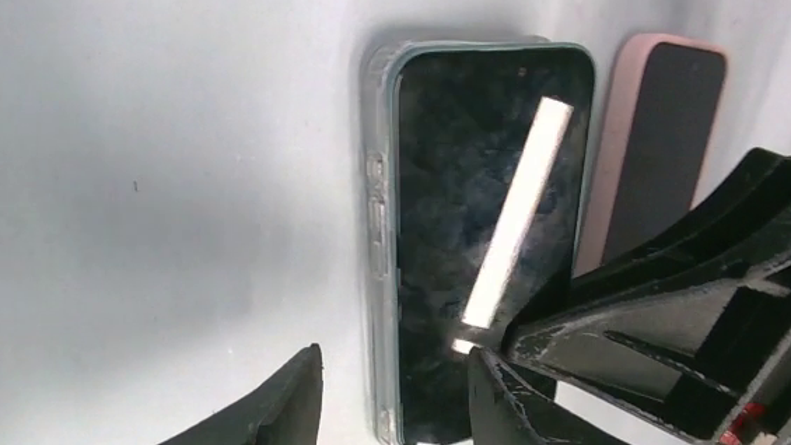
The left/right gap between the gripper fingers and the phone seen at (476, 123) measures 2.6 cm to the right.
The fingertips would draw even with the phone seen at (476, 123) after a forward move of 6.5 cm.
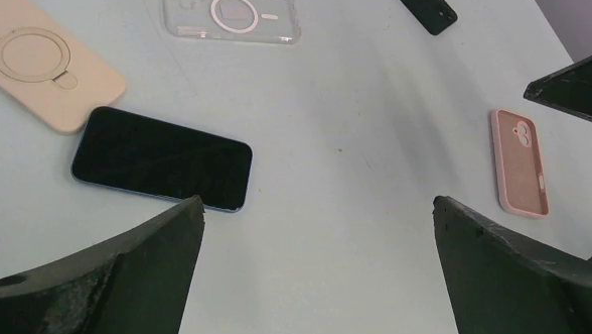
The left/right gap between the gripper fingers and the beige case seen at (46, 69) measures 24.3 cm to the left.
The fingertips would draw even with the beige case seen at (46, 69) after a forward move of 20.2 cm.
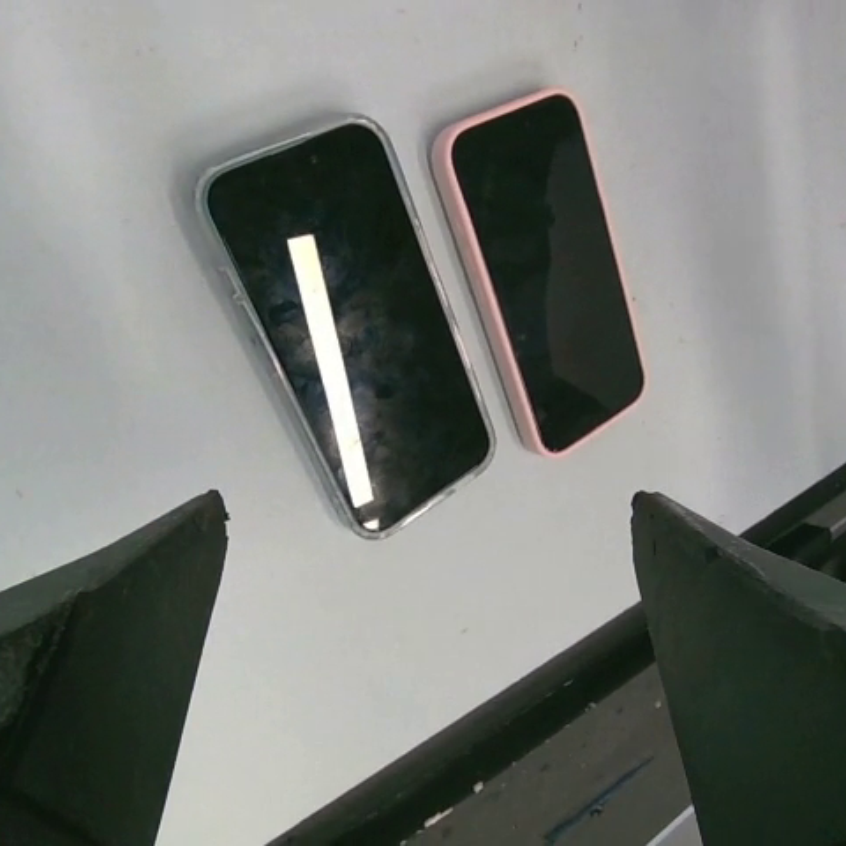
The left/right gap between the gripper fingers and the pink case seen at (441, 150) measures 0.5 cm to the right.
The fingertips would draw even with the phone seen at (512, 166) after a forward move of 17.8 cm.
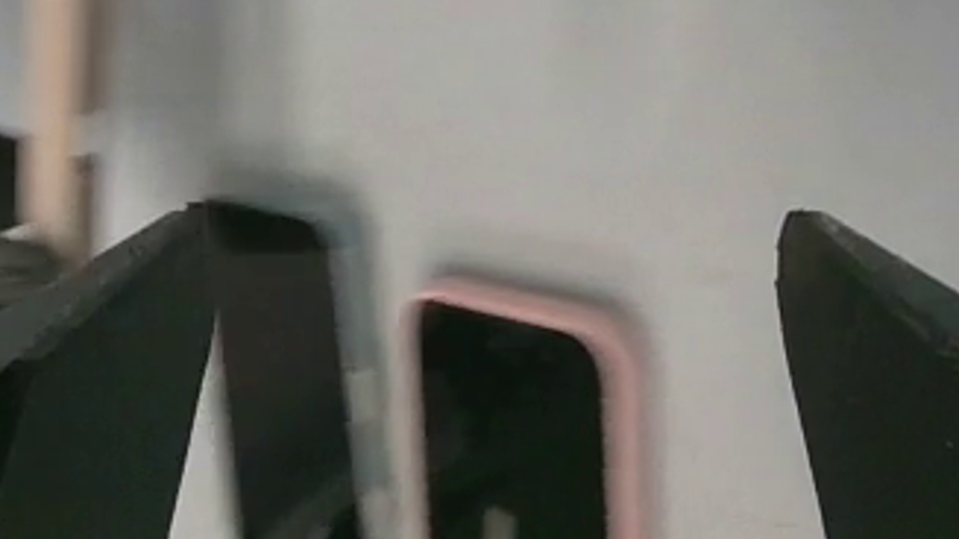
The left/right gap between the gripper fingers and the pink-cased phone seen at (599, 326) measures 2.5 cm to the right.
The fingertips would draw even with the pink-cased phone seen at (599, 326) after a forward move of 5.7 cm.
